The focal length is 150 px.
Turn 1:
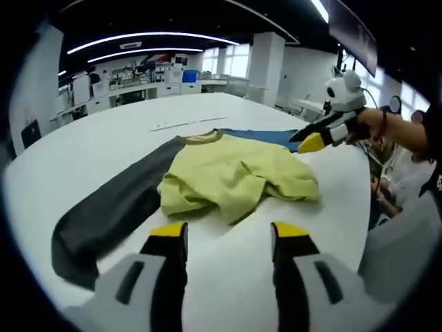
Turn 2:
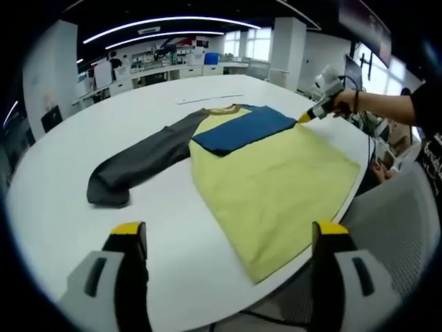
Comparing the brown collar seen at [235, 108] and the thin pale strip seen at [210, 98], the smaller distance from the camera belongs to the brown collar.
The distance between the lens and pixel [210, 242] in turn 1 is 15 centimetres.
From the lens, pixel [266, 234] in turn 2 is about 17 centimetres away.
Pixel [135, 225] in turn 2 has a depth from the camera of 9 centimetres.
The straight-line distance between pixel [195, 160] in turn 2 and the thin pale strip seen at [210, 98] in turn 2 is 39 centimetres.
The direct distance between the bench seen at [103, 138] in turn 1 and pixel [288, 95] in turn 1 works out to 498 centimetres.
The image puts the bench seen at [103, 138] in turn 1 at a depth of 34 centimetres.
